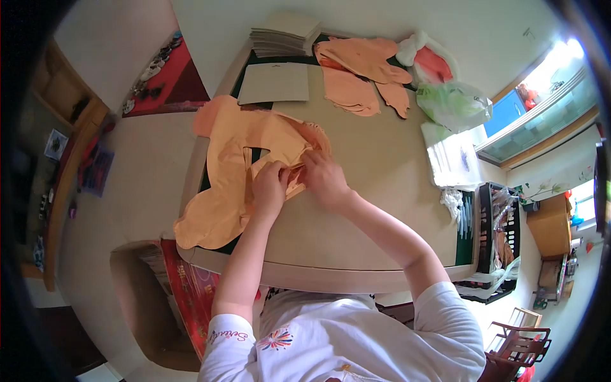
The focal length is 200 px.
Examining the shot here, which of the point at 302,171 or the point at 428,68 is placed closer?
the point at 302,171

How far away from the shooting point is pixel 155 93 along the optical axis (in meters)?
1.48

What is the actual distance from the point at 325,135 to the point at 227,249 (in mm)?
365

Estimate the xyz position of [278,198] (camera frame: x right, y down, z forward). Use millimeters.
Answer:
(-63, 18, 384)

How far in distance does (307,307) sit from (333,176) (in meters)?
0.31

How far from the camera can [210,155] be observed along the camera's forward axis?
439 millimetres

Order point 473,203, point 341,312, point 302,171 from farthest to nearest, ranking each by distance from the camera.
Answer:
point 473,203
point 302,171
point 341,312

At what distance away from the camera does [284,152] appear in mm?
452

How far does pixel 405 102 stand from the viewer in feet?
1.81

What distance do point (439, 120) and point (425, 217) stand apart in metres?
0.31

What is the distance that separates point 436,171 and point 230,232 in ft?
1.88

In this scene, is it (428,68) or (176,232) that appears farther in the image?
(428,68)

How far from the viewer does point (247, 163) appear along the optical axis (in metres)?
0.45

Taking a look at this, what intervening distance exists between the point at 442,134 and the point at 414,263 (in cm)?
47.1

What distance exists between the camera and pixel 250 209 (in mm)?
432

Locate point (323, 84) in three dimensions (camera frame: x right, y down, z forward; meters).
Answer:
(0.038, -0.318, 0.535)

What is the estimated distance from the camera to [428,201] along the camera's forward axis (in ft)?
1.57

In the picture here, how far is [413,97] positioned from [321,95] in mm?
344

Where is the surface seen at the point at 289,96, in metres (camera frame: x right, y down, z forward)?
(-0.059, -0.258, 0.496)

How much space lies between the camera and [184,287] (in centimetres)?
40.9

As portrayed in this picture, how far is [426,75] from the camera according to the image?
23.06 inches

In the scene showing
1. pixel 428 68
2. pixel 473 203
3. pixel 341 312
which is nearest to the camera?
pixel 341 312
